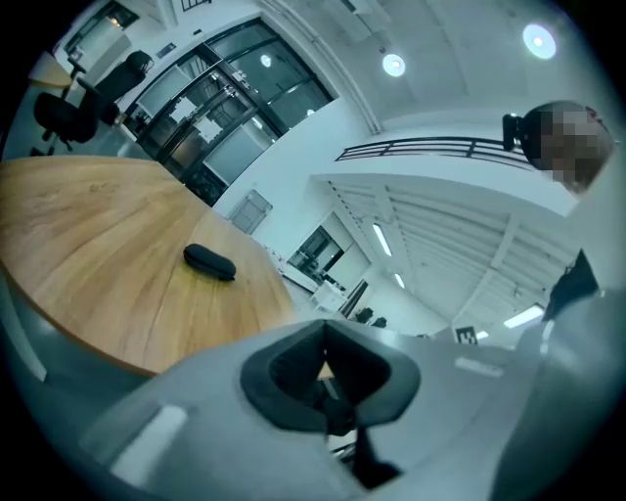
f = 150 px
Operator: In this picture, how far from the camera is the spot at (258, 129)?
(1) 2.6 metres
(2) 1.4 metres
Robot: 1
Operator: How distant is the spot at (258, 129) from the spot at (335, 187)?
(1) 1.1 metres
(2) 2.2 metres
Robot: 2
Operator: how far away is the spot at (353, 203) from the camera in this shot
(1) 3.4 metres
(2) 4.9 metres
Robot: 1
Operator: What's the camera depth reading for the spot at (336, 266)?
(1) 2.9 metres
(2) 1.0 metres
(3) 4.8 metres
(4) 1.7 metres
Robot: 3
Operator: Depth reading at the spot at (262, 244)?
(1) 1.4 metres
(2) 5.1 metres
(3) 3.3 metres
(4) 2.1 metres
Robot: 3
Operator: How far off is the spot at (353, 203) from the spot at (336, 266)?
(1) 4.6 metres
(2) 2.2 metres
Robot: 2
